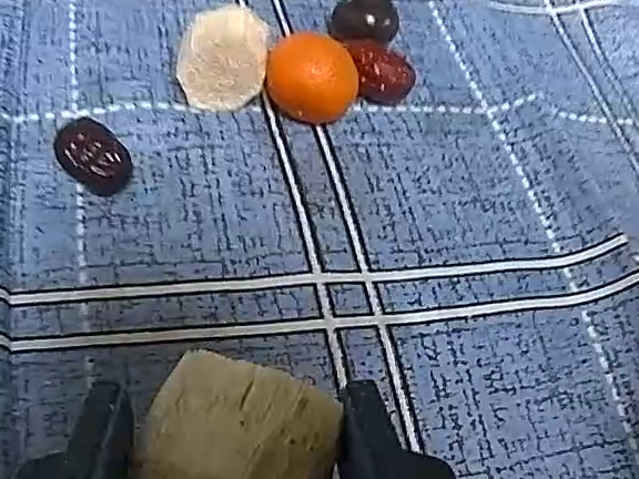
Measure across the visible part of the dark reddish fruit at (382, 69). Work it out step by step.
Actual size ≈ 2.4 cm
Opposite edges: (373, 40), (394, 103)
Size in the image = √((394 - 373)² + (103 - 40)²) = 66 px
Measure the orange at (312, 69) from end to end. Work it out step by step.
Actual size ≈ 3.2 cm
Opposite edges: (312, 31), (312, 123)
Size in the image = 123 - 31 = 92 px
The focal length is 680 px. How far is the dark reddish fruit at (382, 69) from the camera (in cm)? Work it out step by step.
Depth = focal length × actual size / size in the image = 680 × 2.4 / 66 = 24.7 cm
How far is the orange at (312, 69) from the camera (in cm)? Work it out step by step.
Depth = focal length × actual size / size in the image = 680 × 3.2 / 92 = 23.7 cm
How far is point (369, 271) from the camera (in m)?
0.21
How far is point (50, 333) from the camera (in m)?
0.19
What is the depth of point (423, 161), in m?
0.24
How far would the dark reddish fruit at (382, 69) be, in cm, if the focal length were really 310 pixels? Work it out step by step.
Depth = focal length × actual size / size in the image = 310 × 2.4 / 66 = 11.3 cm
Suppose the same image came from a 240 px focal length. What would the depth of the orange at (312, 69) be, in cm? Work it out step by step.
Depth = focal length × actual size / size in the image = 240 × 3.2 / 92 = 8.3 cm
